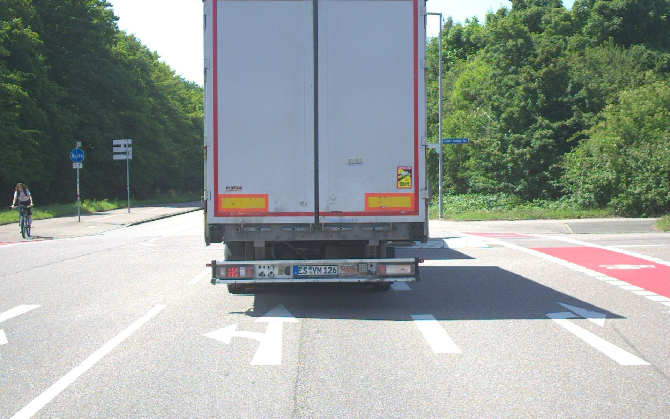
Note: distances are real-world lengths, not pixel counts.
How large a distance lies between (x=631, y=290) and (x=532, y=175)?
35082 millimetres

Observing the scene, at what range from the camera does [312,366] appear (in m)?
9.93

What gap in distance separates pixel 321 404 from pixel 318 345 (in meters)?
2.96

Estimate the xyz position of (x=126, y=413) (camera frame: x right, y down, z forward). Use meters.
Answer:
(-1.37, 1.37, 7.94)

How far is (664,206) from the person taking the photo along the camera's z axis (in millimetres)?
42436

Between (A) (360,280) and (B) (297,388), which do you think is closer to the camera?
(B) (297,388)

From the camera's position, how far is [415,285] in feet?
44.2

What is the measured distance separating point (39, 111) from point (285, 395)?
227 ft

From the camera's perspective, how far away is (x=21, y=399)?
27.6 ft

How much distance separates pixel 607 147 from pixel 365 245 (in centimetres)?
3276

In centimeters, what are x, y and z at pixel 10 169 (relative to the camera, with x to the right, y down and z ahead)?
(-1775, -196, 6580)

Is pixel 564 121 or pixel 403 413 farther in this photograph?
pixel 564 121

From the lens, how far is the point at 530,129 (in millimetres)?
49958

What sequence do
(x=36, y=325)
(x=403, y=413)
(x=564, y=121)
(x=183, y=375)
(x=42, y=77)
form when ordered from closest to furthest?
1. (x=403, y=413)
2. (x=183, y=375)
3. (x=36, y=325)
4. (x=564, y=121)
5. (x=42, y=77)

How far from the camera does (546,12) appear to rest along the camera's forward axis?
62.0 metres

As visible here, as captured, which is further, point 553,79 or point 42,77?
point 42,77

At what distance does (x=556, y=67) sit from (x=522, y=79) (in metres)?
1.76

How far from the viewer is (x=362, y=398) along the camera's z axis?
8563 millimetres

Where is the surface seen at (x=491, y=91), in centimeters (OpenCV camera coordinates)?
(692, -492, 5206)

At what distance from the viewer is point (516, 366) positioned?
32.8 feet

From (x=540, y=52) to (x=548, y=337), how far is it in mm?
40155

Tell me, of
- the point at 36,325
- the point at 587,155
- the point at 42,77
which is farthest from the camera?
the point at 42,77

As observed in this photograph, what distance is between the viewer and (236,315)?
44.2 feet
